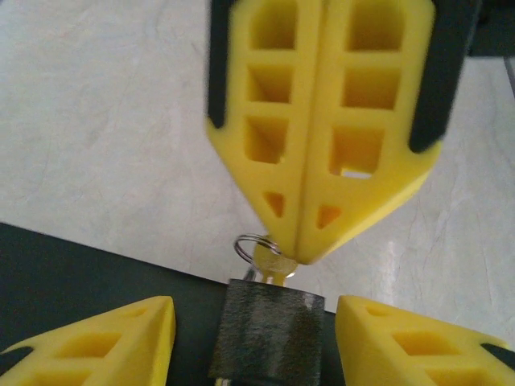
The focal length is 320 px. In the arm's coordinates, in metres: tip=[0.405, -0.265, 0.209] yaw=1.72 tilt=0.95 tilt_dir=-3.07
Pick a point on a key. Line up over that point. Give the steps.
Key: at (269, 264)
Where the gripper would land: (255, 313)
Gap right in the image ≈ 0.005 m
Gap up in the image ≈ 0.014 m
Image right, in the arm's axes = (cos(yaw), sin(yaw)) = (cos(1.72), sin(1.72)) = (-0.149, 0.989)
Image up, in the arm's axes = (-sin(yaw), cos(yaw)) = (-0.989, -0.149)
Move = gap right · image right + gap up · image up = 0.005 · (-0.149, 0.989) + 0.014 · (-0.989, -0.149) = (-0.015, 0.003) m
Goal = tip + move = (0.405, -0.265) + (-0.015, 0.003) = (0.390, -0.262) m
Length of the move = √((-0.015)² + 0.003²) = 0.015 m
Lined up to begin with (within 0.02 m)? 0.015 < 0.02, so yes
